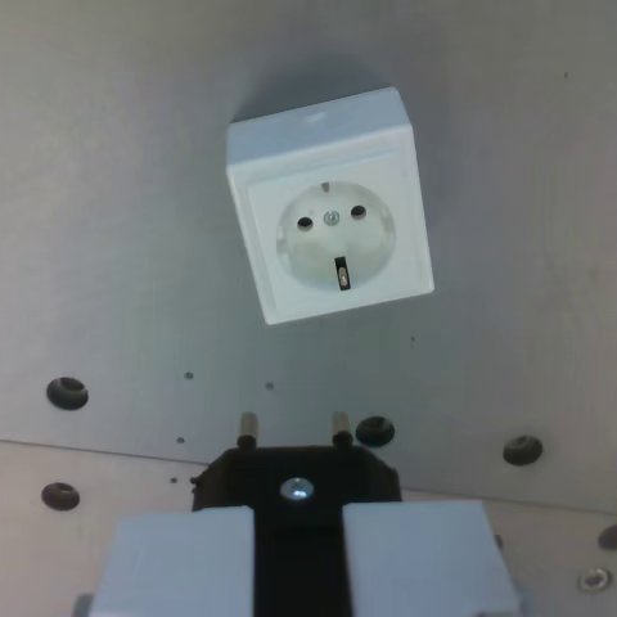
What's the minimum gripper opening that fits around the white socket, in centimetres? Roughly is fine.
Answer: Looks like 6 cm.
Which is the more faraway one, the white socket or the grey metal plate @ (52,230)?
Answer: The grey metal plate is further away.
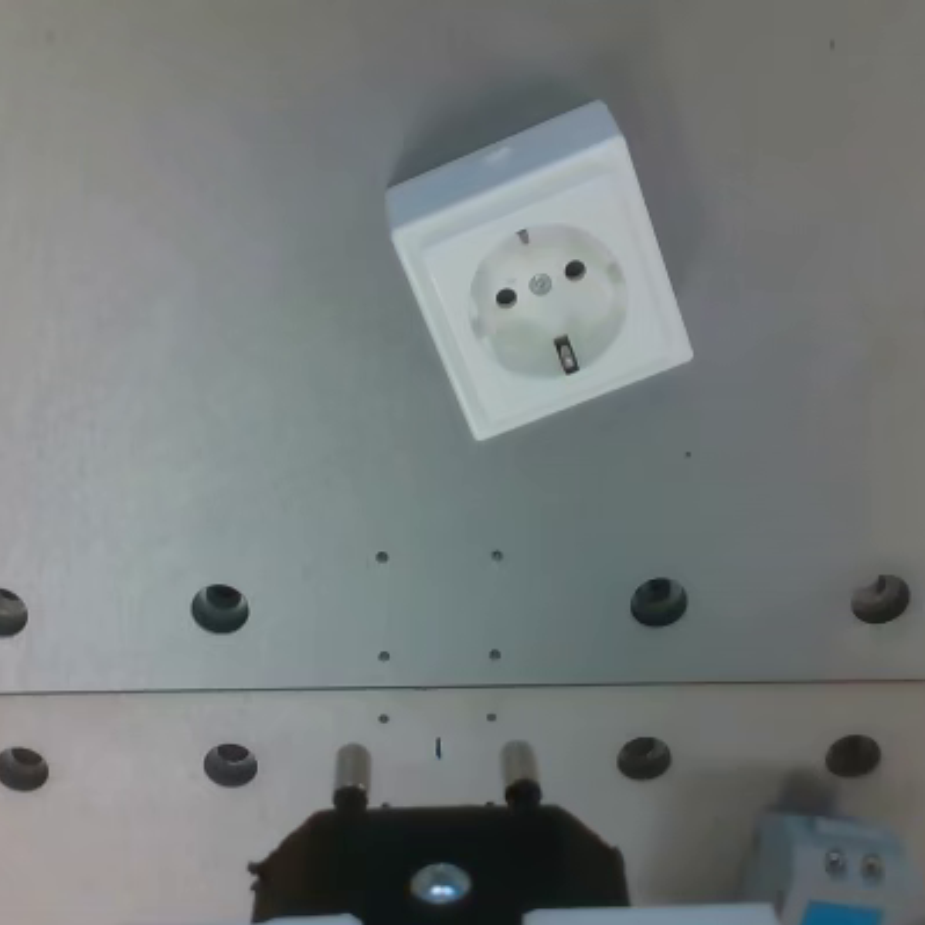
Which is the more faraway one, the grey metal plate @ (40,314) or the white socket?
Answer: The grey metal plate is further away.
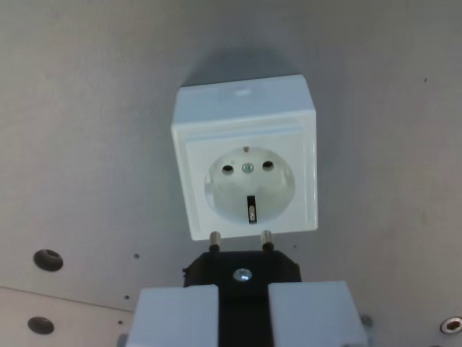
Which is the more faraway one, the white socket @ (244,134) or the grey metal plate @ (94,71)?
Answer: The grey metal plate is further away.
